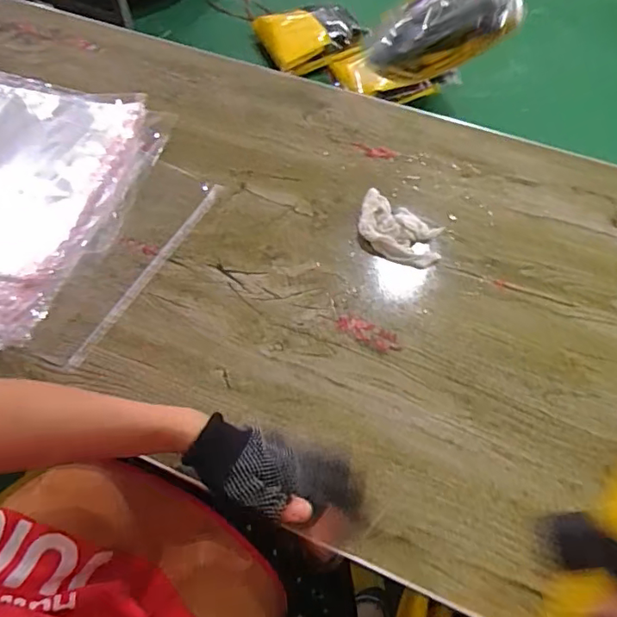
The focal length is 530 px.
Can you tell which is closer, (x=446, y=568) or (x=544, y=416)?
(x=446, y=568)

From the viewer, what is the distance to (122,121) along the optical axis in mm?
747

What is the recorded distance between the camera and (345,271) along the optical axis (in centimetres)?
63.3

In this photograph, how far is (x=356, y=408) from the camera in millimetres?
540

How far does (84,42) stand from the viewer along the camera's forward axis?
872 mm

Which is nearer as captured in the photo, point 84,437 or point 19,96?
point 84,437

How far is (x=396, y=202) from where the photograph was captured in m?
0.696

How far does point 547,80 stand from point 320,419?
1487 millimetres

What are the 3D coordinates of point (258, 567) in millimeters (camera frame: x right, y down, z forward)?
(-48, 250, 514)

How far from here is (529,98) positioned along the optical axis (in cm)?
157.2

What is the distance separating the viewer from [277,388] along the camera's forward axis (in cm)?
55.2

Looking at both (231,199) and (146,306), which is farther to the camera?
(231,199)

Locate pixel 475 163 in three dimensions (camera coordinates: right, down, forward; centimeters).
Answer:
(23.0, -20.0, 73.4)

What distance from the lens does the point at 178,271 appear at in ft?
2.075

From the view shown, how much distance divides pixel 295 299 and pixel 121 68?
1.715 ft

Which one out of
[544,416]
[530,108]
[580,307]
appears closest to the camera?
[544,416]

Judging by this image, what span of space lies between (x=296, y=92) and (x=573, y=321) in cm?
51.3

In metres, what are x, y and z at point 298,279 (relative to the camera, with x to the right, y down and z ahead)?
(-0.012, -0.034, 0.626)

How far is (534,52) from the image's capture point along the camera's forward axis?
162.5 cm

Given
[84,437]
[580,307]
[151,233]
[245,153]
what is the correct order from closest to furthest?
[84,437] < [580,307] < [151,233] < [245,153]

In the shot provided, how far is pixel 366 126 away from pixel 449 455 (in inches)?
18.64

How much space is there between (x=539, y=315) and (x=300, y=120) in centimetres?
42.9

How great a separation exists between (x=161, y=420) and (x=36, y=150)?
49.6cm
